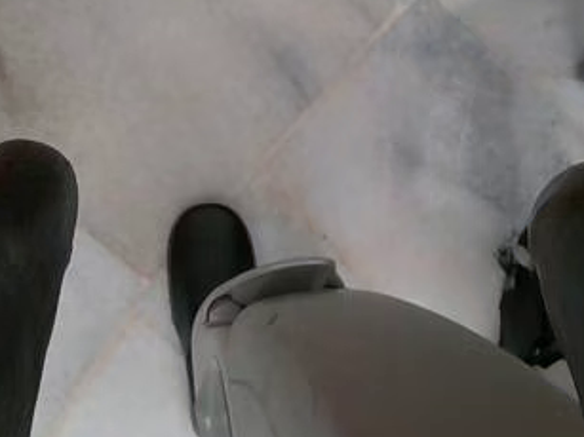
| range to the point at (86, 259) (inches) | 24 |
| the marble floor near (155, 23) depth (from camera) (inches) | 24 |
| distance the point at (71, 54) to the marble floor near (155, 23) (inches) | 3 |
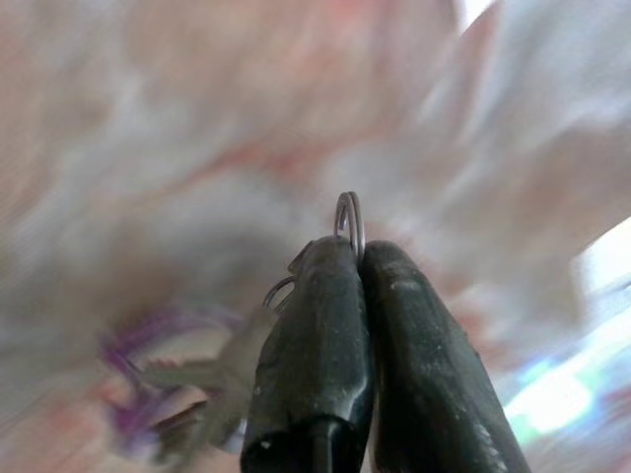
| range to the point at (363, 79) (inches) | 5 |
| the point at (257, 130) depth (from camera) (inches) | 5 |
| distance the point at (131, 329) to the point at (383, 151) (inches) | 4 |
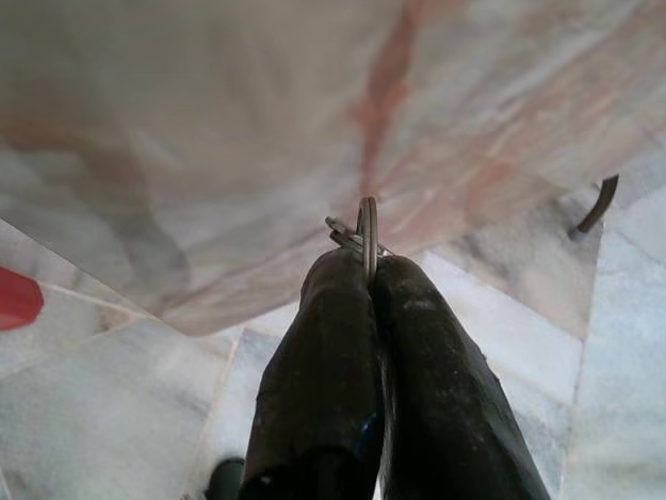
| range to the point at (655, 388) (inches) | 30 |
| the point at (253, 221) depth (from camera) (inches) | 7 |
| distance the point at (253, 221) to the point at (63, 289) (inches) | 24 |
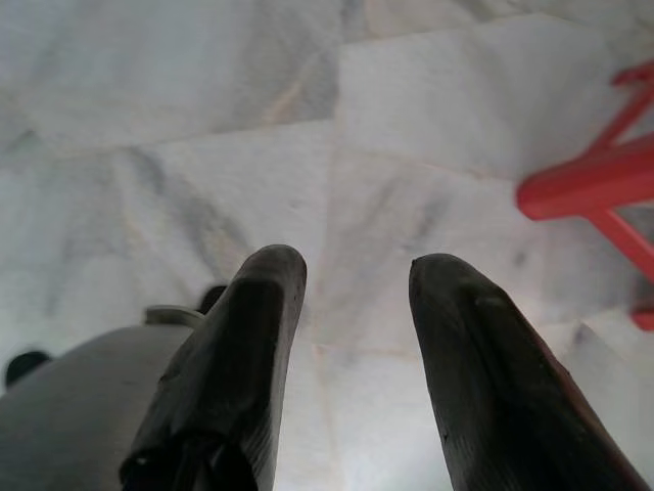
| range to the point at (111, 219) (inches) | 25 |
| the point at (409, 147) depth (from camera) (inches) | 27 |
| distance the point at (270, 181) to the point at (409, 147) (inches) | 9 |
